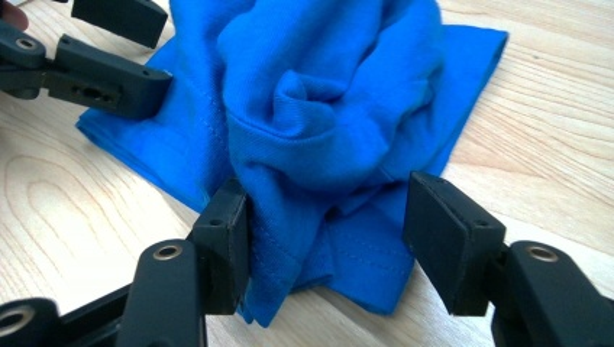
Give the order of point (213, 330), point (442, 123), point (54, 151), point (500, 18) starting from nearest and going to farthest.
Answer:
point (213, 330)
point (442, 123)
point (54, 151)
point (500, 18)

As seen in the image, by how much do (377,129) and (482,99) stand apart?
7.3 centimetres

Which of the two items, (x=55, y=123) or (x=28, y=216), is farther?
(x=55, y=123)

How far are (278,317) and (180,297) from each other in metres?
0.05

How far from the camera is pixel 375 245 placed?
0.09m

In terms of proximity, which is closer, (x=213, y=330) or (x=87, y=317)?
(x=87, y=317)

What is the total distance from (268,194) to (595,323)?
0.07 m

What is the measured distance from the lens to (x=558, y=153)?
0.415 feet

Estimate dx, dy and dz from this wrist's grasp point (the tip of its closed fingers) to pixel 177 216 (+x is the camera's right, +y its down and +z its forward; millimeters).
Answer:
(-59, 10, 11)

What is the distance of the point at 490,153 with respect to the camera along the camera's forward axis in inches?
5.06

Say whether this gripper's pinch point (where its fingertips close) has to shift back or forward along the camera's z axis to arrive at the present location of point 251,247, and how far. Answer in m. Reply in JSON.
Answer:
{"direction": "back", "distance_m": 0.028}

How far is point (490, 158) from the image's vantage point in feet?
0.42

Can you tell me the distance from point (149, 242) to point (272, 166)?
6.8cm

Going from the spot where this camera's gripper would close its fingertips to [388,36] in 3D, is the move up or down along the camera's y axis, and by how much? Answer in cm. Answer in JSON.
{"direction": "up", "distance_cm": 5.8}

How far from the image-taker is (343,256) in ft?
0.30

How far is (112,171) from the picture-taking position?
137 mm

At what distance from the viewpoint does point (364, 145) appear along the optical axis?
9.7 centimetres

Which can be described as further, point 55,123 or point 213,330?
point 55,123

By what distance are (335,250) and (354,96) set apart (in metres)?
0.06

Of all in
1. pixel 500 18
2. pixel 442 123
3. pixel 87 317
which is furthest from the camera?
pixel 500 18

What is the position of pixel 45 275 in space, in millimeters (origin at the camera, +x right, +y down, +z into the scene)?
(-94, 37, 113)

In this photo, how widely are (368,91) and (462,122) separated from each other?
0.149 ft

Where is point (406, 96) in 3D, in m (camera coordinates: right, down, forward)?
(0.033, -0.026, 0.104)

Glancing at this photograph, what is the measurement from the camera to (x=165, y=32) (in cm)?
19.0

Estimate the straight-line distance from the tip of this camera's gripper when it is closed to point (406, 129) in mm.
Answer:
35

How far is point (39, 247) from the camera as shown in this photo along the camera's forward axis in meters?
0.12

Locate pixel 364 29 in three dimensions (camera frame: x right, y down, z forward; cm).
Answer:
(2.1, -5.3, 11.5)
